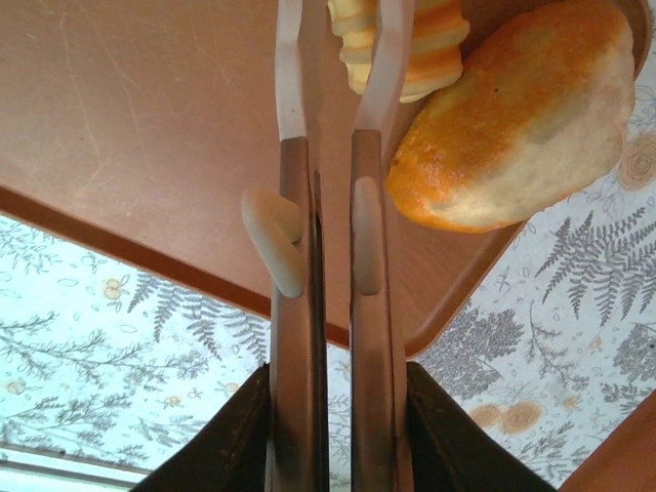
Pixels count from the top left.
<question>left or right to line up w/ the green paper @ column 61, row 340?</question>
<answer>I can't spot any green paper.</answer>
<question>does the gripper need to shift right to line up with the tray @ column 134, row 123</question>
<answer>nope</answer>
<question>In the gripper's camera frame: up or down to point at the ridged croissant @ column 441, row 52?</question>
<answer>up</answer>
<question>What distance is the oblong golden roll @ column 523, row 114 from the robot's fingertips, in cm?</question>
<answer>about 14.8 cm</answer>
